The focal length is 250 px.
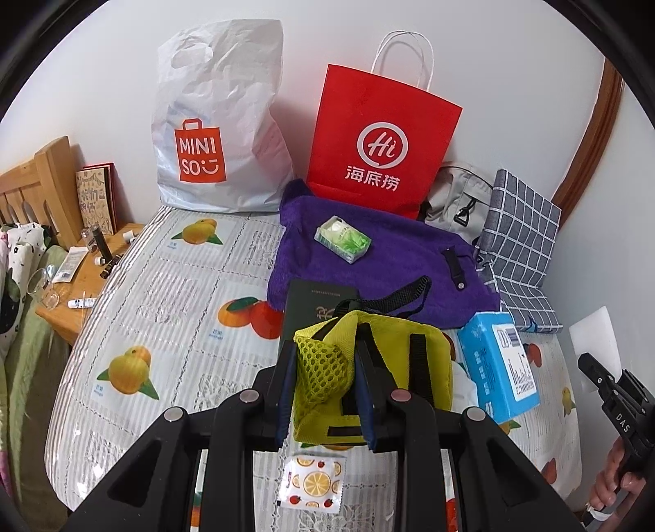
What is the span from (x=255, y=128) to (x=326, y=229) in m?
0.19

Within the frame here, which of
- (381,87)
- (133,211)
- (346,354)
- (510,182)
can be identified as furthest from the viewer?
(133,211)

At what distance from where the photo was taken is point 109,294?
26.2cm

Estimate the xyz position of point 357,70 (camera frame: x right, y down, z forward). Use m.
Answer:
(0.051, -0.319, 0.272)

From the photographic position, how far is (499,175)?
359 mm

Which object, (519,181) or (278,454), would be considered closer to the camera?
(278,454)

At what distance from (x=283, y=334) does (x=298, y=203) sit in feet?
0.84

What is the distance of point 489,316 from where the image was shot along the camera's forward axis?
0.986 feet

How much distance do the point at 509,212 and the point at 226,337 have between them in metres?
0.52

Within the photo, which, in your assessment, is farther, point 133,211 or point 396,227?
point 133,211

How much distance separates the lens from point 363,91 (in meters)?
0.30

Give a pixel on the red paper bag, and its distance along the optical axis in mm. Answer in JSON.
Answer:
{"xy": [380, 135], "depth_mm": 349}

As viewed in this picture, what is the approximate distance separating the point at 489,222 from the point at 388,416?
460 millimetres

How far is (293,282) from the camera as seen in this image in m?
0.27

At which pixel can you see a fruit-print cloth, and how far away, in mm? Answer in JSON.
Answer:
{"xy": [171, 287], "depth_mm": 298}

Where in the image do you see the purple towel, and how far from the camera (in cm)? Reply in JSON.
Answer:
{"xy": [369, 262], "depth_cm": 39.6}

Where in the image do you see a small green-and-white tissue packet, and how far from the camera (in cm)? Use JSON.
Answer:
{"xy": [343, 242], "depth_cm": 38.0}

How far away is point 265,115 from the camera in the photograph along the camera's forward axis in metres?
0.28

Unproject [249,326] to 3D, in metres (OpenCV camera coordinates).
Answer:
(-0.088, 0.051, 0.290)

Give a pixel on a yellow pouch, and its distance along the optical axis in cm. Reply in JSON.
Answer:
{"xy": [396, 348], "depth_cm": 13.9}

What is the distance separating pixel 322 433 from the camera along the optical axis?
100mm

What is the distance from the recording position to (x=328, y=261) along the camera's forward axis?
379mm
